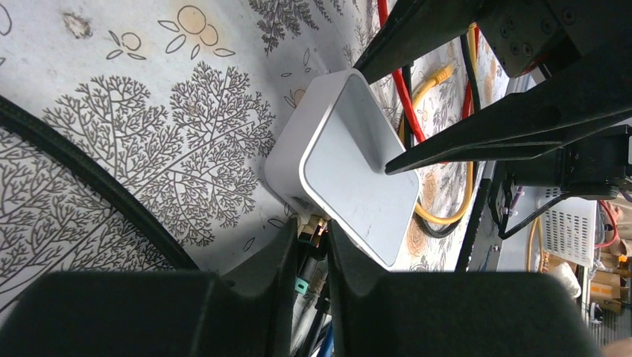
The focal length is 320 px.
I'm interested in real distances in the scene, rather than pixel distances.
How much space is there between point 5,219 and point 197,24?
3.31 inches

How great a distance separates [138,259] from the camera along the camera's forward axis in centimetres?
10.5

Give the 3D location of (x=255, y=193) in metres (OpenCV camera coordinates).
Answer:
(-0.027, 0.005, 0.139)

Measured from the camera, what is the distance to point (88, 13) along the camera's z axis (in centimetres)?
9.2

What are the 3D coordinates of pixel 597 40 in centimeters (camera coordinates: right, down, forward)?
(9.5, -4.8, 10.8)

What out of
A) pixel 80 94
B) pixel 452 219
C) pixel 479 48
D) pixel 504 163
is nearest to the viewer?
pixel 80 94

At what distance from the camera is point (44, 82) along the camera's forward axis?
85mm

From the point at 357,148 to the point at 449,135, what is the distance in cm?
4.2

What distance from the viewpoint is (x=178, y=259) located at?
0.368ft

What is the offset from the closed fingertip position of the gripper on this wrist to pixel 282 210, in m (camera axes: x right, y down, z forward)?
(-0.014, -0.005, 0.003)

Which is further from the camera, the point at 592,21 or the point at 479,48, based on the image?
the point at 479,48

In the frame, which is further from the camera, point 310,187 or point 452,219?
point 452,219

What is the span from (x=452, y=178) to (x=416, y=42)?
19.9cm

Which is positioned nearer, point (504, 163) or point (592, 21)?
point (592, 21)

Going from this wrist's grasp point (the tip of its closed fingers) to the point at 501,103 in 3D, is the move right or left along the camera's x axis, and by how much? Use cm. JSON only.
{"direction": "right", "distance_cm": 7.1}

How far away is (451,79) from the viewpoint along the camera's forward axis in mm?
313

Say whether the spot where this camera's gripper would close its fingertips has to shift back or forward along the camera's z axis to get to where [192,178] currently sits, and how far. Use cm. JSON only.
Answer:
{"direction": "back", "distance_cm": 3.2}

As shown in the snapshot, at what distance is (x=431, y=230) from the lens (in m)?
0.278

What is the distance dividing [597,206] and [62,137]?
2.919ft

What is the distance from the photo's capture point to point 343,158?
0.490 feet

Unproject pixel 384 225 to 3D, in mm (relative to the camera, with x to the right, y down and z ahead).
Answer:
(38, 25, 180)

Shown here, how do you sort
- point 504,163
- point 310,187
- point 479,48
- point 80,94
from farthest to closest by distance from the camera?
point 504,163 → point 479,48 → point 310,187 → point 80,94

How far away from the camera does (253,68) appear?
0.447 feet

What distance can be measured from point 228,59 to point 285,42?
0.034 meters

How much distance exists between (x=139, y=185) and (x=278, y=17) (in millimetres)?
96

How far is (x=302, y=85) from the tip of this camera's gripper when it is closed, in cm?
6.7

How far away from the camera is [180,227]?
0.115 m
